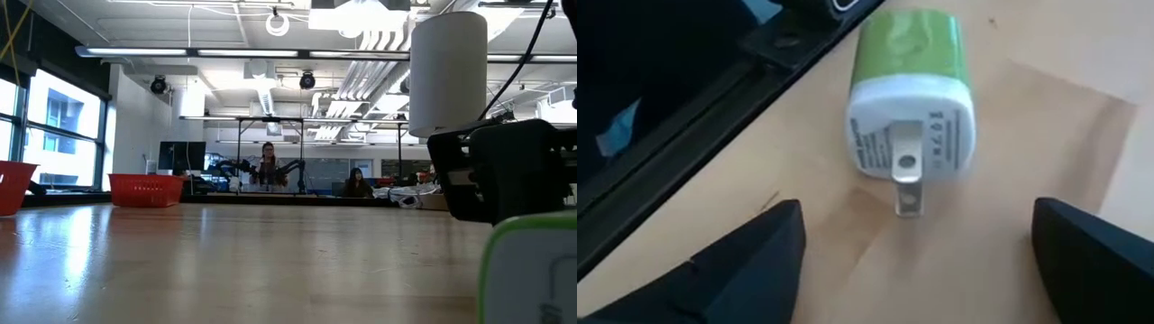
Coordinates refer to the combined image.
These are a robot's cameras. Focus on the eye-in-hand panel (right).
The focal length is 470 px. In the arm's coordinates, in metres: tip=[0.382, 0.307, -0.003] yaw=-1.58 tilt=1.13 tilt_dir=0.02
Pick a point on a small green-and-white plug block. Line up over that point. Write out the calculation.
Small green-and-white plug block: at (909, 99)
Spot straight below the gripper: (928, 215)
Error right in the picture: about -0.004 m
Error up in the picture: about 0.015 m
Picture right, in the arm's axes = (cos(yaw), sin(yaw)) = (cos(-1.58), sin(-1.58)) = (-0.009, -1.000)
Picture up, in the arm's axes = (-sin(yaw), cos(yaw)) = (1.000, -0.009)
Move = error right * picture right + error up * picture up = -0.004 * (-0.009, -1.000) + 0.015 * (1.000, -0.009) = (0.015, 0.004) m
New position = tip + move = (0.382, 0.307) + (0.015, 0.004) = (0.397, 0.311) m
Length of the move = sqrt(0.015^2 + 0.004^2) = 0.016 m
Already lined up (within 0.02 m)? 0.016 < 0.02, so yes
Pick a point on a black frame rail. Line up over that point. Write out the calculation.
Black frame rail: at (773, 65)
Spot straight below the gripper: (928, 215)
Error right in the picture: about -0.046 m
Error up in the picture: about 0.056 m
Picture right, in the arm's axes = (cos(yaw), sin(yaw)) = (cos(-1.58), sin(-1.58)) = (-0.009, -1.000)
Picture up, in the arm's axes = (-sin(yaw), cos(yaw)) = (1.000, -0.009)
Move = error right * picture right + error up * picture up = -0.046 * (-0.009, -1.000) + 0.056 * (1.000, -0.009) = (0.056, 0.045) m
New position = tip + move = (0.382, 0.307) + (0.056, 0.045) = (0.438, 0.352) m
Length of the move = sqrt(0.056^2 + 0.045^2) = 0.072 m
Already lined up (within 0.02 m)? 0.072 >= 0.02, so no
